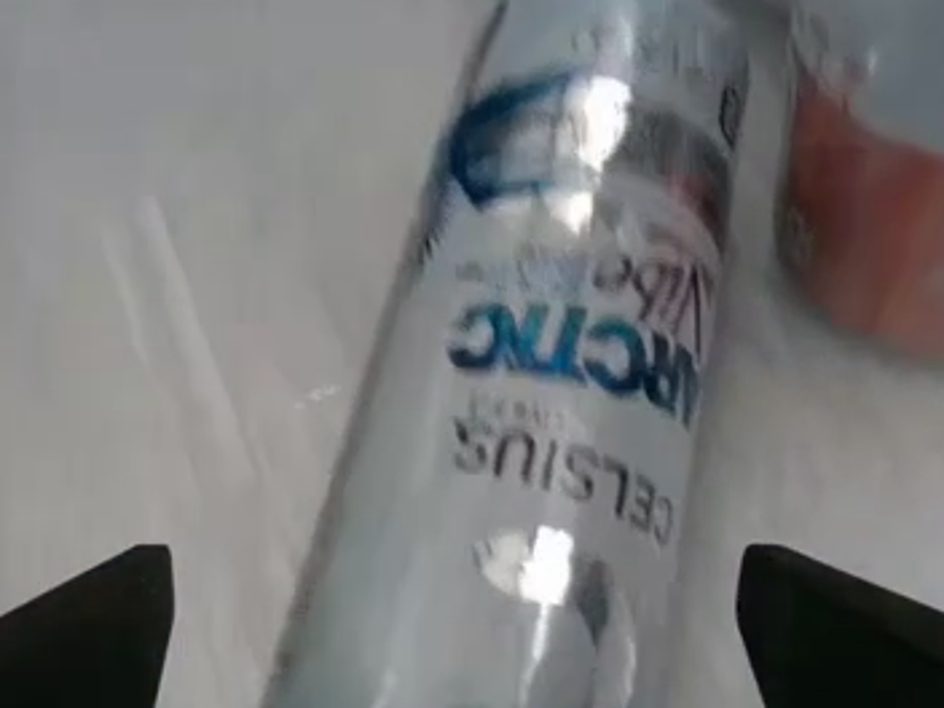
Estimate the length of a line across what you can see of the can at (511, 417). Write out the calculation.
Real size ~ 5.1 cm
Edges: (370, 380), (689, 464)
Size in pixels = sqrt((689 - 370)**2 + (464 - 380)**2) = 330 px
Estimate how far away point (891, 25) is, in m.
0.110
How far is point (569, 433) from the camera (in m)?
0.121
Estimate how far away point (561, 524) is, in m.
0.116
